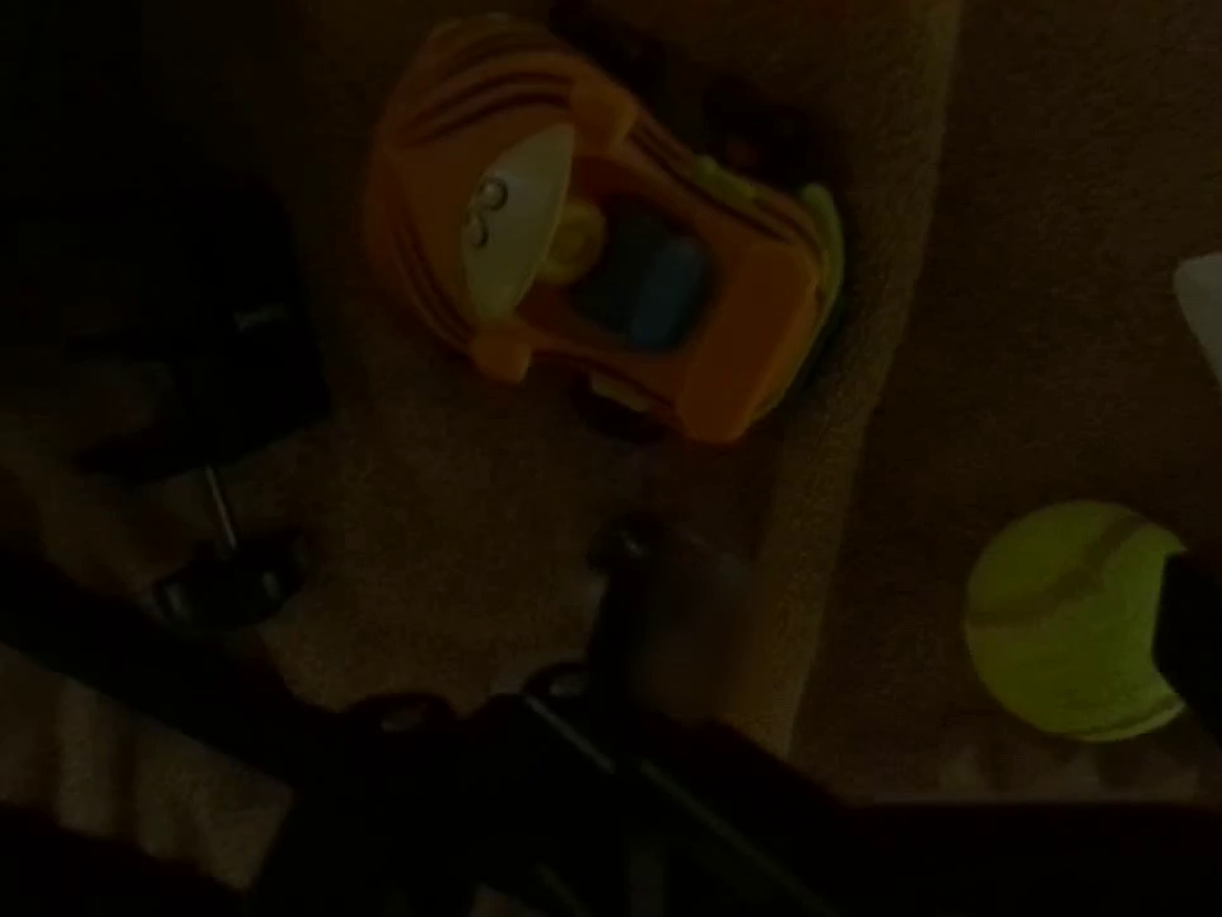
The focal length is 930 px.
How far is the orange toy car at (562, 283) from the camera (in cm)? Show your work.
True size ≈ 6.9 cm
Opposite edges: (500, 379), (664, 126)
Size in the image = √((664 − 500)² + (379 − 126)²) = 302 px
Distance = focal length × true size ÷ size in the image = 930 × 6.9 ÷ 302 = 21.2 cm
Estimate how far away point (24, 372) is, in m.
0.290
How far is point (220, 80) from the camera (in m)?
0.249
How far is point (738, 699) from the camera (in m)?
0.277
